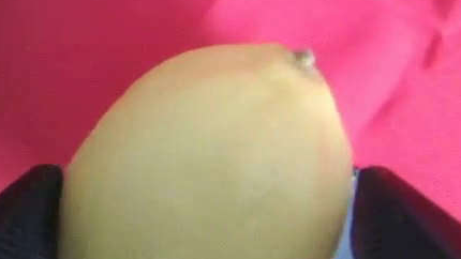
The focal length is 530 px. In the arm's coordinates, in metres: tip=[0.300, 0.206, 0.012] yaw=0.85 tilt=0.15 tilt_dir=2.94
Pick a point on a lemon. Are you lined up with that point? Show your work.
Lemon: pixel (210, 186)
Spot straight below the gripper: (215, 206)
Offset right in the image ≈ 0.000 m
Offset up in the image ≈ 0.016 m
Image right, in the arm's axes = (cos(yaw), sin(yaw)) = (cos(0.85), sin(0.85)) = (0.660, 0.751)
Image up, in the arm's axes = (-sin(yaw), cos(yaw)) = (-0.751, 0.660)
Move = offset right × image right + offset up × image up = 0.000 × (0.660, 0.751) + 0.016 × (-0.751, 0.660) = (-0.012, 0.011) m
Target = tip + move = (0.300, 0.206) + (-0.012, 0.011) = (0.288, 0.217) m
Distance to move = √((-0.012)² + 0.011²) = 0.016 m
Lined up (within 0.02 m)? 0.016 < 0.02, so yes
